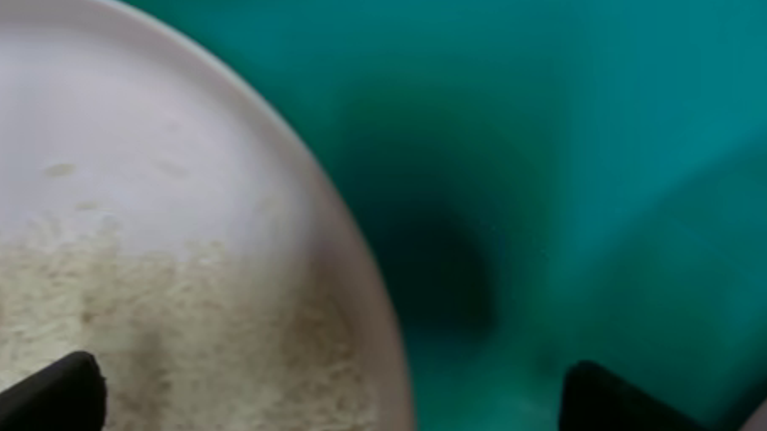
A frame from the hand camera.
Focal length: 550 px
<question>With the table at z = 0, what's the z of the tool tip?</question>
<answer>0.030 meters.</answer>
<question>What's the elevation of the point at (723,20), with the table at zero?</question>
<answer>0.000 meters.</answer>
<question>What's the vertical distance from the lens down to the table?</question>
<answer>0.121 meters.</answer>
